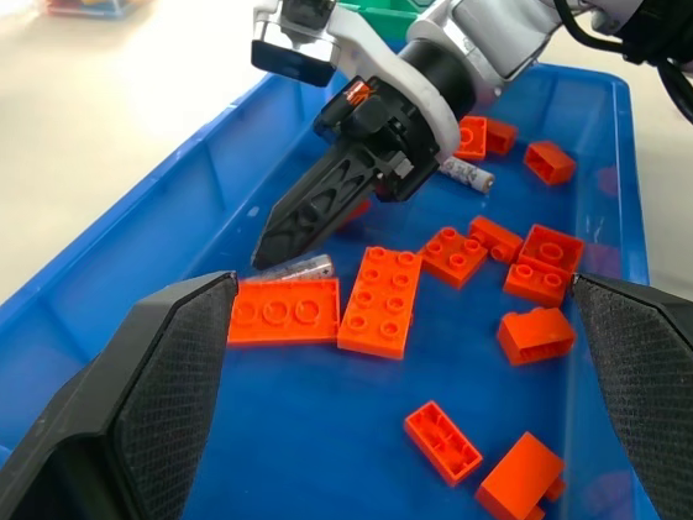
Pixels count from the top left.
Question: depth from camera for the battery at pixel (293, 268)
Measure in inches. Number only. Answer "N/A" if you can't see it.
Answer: 9.9

